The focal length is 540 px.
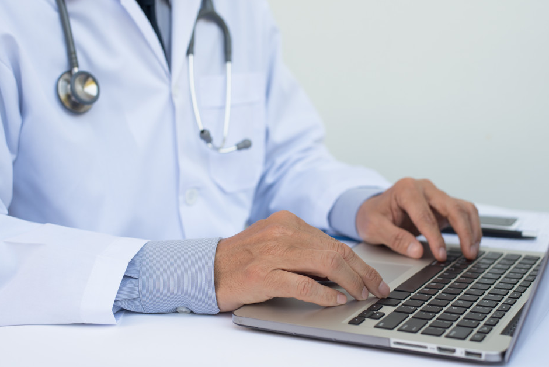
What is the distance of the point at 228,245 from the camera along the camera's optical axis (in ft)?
2.22

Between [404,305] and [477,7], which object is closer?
[404,305]

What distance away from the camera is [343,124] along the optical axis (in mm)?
2125

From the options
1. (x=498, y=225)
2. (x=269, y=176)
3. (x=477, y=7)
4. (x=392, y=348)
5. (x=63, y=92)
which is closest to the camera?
(x=392, y=348)

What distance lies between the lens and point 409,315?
558mm

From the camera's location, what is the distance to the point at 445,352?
48cm

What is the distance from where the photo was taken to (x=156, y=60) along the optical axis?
39.5 inches

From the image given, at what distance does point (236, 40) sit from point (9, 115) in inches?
22.2

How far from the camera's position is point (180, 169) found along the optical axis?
1033 mm

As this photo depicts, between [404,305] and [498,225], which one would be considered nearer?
[404,305]

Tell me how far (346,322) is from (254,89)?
777mm

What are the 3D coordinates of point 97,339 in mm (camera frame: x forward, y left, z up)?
(589, 193, -171)

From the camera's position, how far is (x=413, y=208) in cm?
89

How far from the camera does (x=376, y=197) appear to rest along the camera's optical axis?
101 cm

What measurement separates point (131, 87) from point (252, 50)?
1.25ft

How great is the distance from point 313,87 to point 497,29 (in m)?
0.70

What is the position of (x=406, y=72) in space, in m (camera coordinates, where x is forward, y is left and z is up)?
(1.99, -0.49, 0.41)

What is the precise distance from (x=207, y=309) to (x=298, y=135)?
76cm

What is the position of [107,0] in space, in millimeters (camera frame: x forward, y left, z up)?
(944, 292, 318)

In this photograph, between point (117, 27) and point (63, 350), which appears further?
point (117, 27)

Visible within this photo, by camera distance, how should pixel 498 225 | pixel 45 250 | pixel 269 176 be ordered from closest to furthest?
pixel 45 250 < pixel 498 225 < pixel 269 176

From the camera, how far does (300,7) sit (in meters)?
2.11

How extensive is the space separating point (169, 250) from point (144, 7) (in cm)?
57
